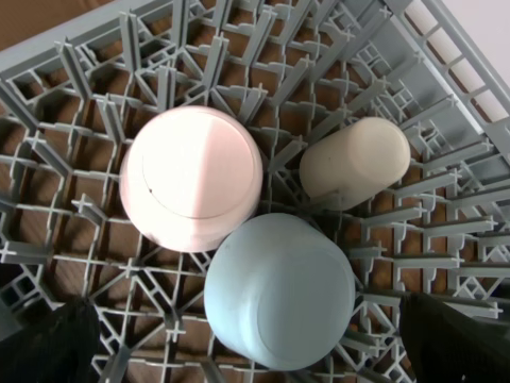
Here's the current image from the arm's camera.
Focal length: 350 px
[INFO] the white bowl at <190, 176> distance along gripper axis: 157 millimeters
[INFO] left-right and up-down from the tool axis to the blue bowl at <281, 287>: 26 millimeters right and 89 millimeters down
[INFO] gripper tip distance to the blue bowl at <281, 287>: 145 millimeters
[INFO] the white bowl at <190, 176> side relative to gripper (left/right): left
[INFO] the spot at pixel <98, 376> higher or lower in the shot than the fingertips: lower
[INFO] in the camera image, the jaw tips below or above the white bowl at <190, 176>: below
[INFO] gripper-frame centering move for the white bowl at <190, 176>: 38 millimeters left and 27 millimeters down
